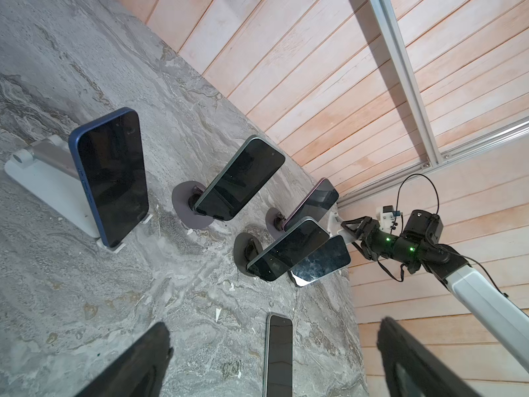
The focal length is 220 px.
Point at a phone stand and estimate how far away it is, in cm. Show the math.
Position in the image: (188, 191)
Edge pixels: (185, 181), (197, 229)
Size in pixels = sqrt((197 - 185)**2 + (229 - 181)**2) = 49 px
True size ~ 8.3 cm
Distance from the camera = focal length * true size / size in pixels = 220 * 8.3 / 49 = 37.3 cm
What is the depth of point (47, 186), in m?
0.248
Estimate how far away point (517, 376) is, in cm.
52.3
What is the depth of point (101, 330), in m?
0.246
